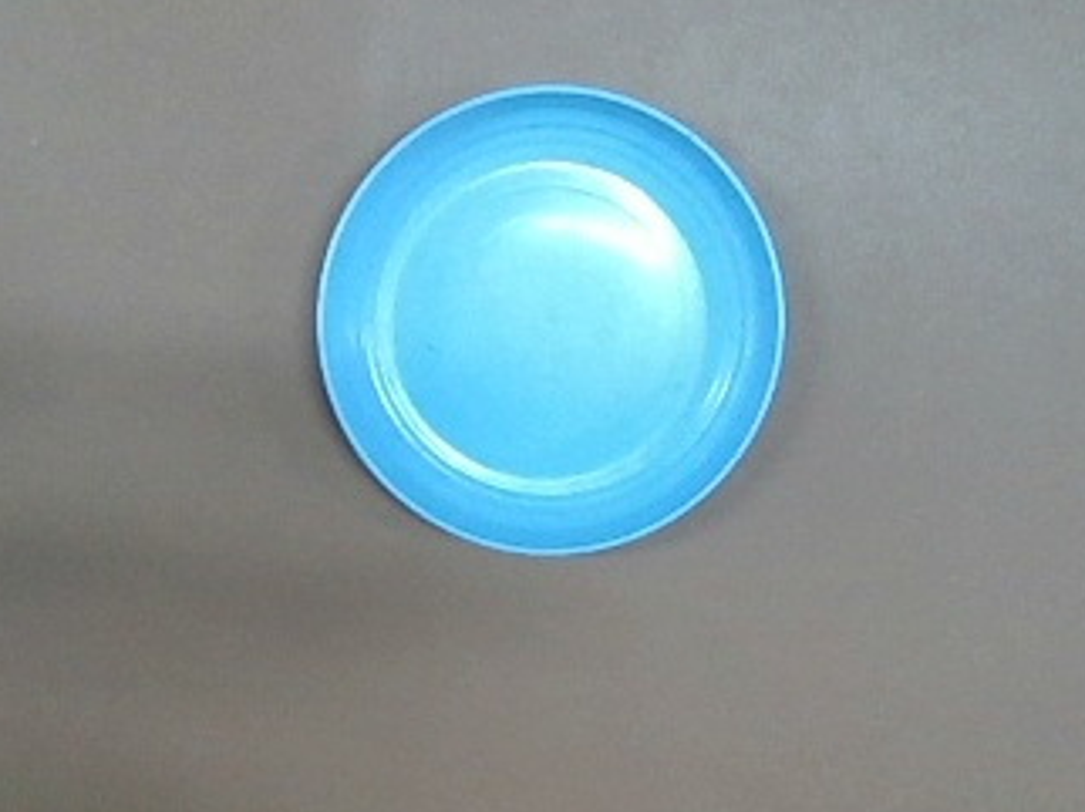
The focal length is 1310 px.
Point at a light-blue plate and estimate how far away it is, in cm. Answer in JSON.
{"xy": [550, 277], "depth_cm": 56.5}
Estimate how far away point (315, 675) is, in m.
0.606
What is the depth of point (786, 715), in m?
0.605
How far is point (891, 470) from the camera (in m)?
0.583
